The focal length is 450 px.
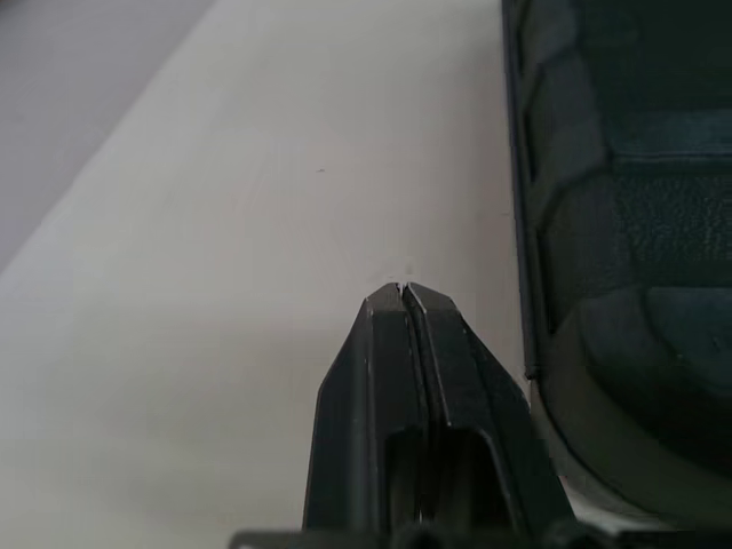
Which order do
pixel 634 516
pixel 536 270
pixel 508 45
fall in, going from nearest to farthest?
pixel 634 516 < pixel 536 270 < pixel 508 45

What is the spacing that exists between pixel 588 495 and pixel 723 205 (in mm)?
64

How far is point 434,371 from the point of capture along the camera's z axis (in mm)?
66

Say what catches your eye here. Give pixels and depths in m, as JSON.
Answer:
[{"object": "case", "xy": [628, 229], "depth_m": 0.089}]

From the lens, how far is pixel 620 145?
0.10 meters

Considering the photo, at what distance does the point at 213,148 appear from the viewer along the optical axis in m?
0.20

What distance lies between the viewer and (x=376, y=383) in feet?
0.21

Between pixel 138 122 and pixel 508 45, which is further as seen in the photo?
pixel 138 122

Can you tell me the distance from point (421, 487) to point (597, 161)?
79 millimetres

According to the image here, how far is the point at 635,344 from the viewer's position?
7.3 cm

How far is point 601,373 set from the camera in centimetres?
7.5

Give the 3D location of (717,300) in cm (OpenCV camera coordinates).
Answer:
(5.8, 0.4, 7.3)

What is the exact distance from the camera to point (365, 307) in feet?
0.27

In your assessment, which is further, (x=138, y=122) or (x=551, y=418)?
(x=138, y=122)

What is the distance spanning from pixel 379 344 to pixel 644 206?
6.3cm

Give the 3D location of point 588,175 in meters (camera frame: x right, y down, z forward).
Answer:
(0.050, -0.022, 0.099)

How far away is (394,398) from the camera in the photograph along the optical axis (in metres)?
0.06

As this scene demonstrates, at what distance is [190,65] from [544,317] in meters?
0.23
